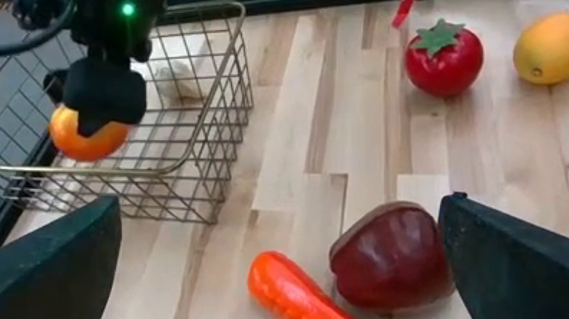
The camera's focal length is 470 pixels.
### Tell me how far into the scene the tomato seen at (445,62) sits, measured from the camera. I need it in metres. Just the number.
0.441

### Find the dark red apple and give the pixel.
(391,258)

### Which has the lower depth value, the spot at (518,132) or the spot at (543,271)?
spot at (543,271)

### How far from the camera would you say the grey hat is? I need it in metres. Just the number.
grey hat not visible

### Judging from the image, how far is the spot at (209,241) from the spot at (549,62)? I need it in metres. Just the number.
0.347

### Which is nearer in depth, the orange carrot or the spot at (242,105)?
orange carrot

